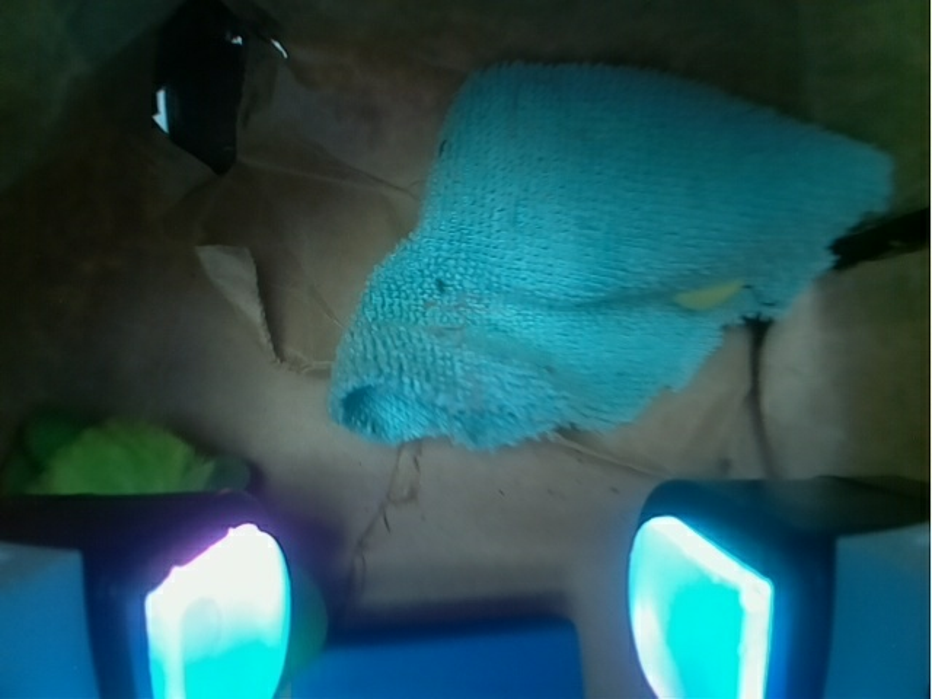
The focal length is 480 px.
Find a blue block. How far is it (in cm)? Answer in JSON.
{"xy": [444, 660], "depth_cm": 9.8}
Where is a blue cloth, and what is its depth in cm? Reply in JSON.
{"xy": [597, 255], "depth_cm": 10.9}
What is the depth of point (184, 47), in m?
0.11
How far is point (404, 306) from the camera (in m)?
0.12
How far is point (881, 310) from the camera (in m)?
0.10
